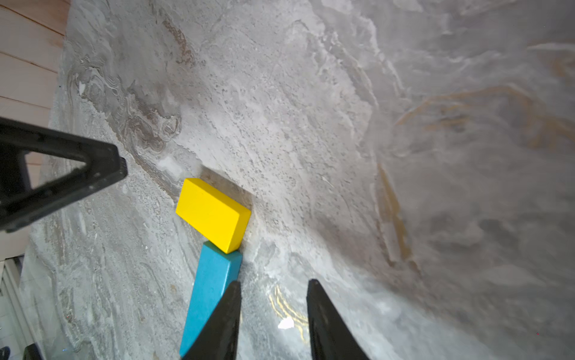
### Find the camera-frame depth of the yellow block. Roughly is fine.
0.15 metres

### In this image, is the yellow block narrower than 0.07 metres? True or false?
true

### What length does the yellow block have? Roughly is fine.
0.06 metres

